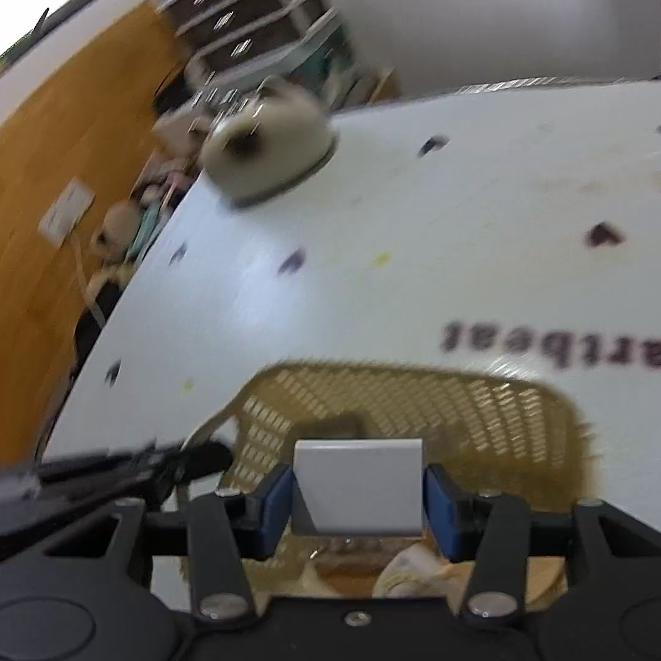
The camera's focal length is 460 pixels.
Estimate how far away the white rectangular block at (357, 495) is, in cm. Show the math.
Actual size ≈ 2.9 cm
Endpoints: (357, 439), (358, 537)
Size in the image = √((358 − 357)² + (537 − 439)²) = 98 px
Distance = focal length × actual size / size in the image = 460 × 2.9 / 98 = 13.6 cm
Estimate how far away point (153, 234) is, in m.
1.023
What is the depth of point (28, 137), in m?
0.831
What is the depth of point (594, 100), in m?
0.386
